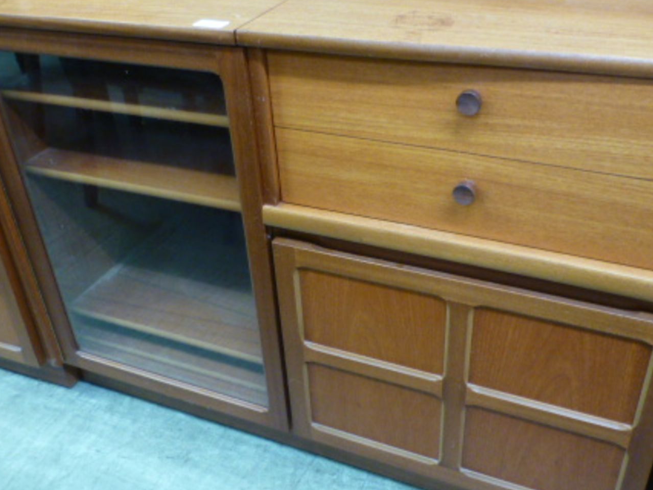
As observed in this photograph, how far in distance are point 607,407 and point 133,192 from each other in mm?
886

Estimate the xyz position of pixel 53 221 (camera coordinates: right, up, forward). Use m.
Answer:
(-0.55, 0.05, 1.37)

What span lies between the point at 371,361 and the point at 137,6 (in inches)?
26.3

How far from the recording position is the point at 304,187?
1.02 metres

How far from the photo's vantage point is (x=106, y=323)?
5.00 ft

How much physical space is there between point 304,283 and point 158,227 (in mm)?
606

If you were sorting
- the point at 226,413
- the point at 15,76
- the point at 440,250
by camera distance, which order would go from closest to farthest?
1. the point at 440,250
2. the point at 15,76
3. the point at 226,413

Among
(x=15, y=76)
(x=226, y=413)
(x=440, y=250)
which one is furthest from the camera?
(x=226, y=413)

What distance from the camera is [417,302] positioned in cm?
103

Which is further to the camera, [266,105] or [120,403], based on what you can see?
[120,403]

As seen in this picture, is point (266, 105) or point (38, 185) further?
point (38, 185)

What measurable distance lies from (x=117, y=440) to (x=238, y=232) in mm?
507

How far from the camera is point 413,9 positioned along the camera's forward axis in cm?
92

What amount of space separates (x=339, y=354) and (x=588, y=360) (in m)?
0.40

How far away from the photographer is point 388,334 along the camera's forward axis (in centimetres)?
110

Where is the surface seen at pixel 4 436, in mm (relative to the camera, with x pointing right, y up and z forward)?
(-683, -406, 1470)

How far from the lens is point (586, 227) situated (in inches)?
34.2

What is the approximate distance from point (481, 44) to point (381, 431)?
0.73m

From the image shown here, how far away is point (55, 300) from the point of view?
4.65ft

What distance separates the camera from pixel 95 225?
4.92 ft

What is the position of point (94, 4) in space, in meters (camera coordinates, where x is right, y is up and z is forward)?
(-0.35, 0.37, 1.04)

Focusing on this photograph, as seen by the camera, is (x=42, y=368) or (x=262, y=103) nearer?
(x=262, y=103)

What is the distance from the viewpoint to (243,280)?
1.51m
